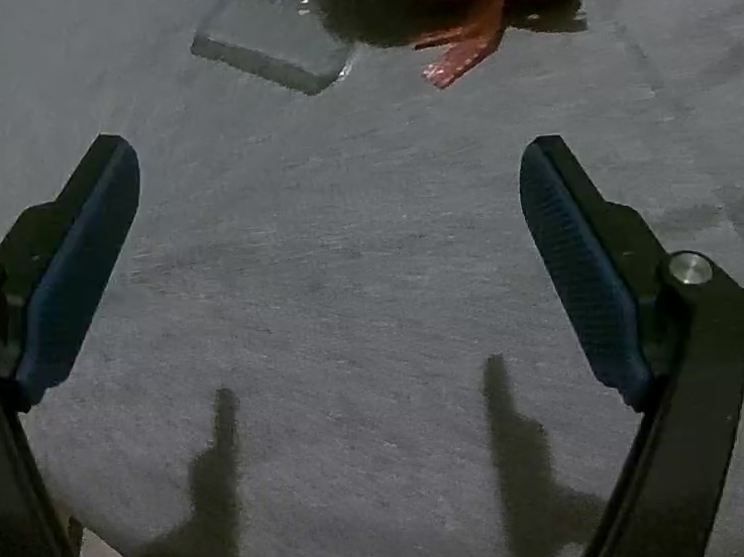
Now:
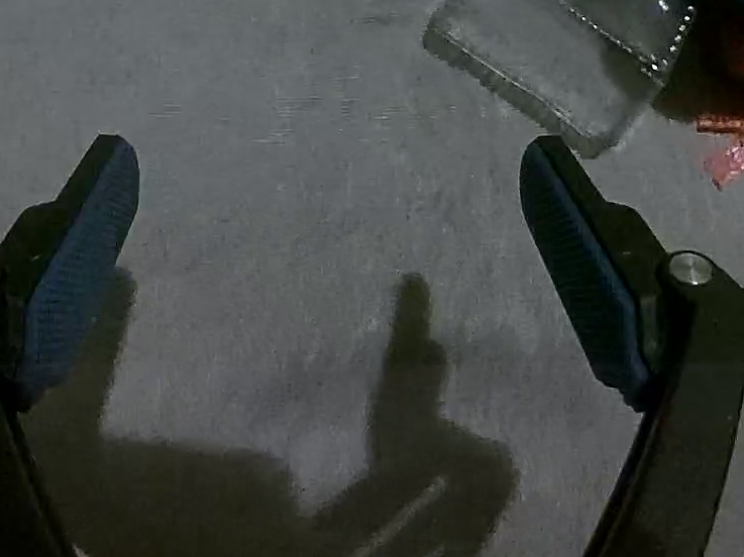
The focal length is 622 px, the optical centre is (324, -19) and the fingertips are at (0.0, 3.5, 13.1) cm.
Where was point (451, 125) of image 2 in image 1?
[206, 100]
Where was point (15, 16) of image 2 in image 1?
out of view
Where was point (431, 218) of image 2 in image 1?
[192, 165]
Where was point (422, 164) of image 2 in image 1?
[186, 131]
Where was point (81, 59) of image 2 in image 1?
out of view
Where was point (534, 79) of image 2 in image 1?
[269, 51]
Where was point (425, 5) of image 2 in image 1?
[191, 28]
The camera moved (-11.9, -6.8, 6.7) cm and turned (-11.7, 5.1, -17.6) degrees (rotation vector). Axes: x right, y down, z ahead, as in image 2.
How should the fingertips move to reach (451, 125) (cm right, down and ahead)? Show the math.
Same point in image 1: (206, 100)
Lens distortion: small
Without the rotation = (206, 100) rotated by (11.7, -5.1, 17.6) degrees = (138, -75)
Parallax in x = 138 - 451 = -313 px
Pixels from centre = 138 - 324 = -186 px
Depth = (focal length · move right - pixels from centre · move ahead) / parallax = (622 · (-11.9) - (-186) · 6.7) / (-313) = (-7401.8 - (-1246.2)) / (-313) = -6155.6 / (-313) = 19.7 cm
Right of the camera ≈ 4.1 cm
Down from the camera ≈ 4.7 cm
Offset = (right, down, depth) - fingertips = (4.1, 4.7, 19.7) - (0.0, 3.5, 13.1) = (4.1, 1.2, 6.6) cm
Between the fingers? no
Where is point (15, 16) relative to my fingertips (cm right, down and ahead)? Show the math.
Same point in image 1: out of view, so can't triangulate
Depth by eye ≈ 21.4 cm
Right of the camera ≈ -11.7 cm
Down from the camera ≈ 1.3 cm
Offset = (right, down, depth) - fingertips = (-11.7, 1.3, 21.4) - (0.0, 3.5, 13.1) = (-11.7, -2.2, 8.3) cm
Between the fingers? no
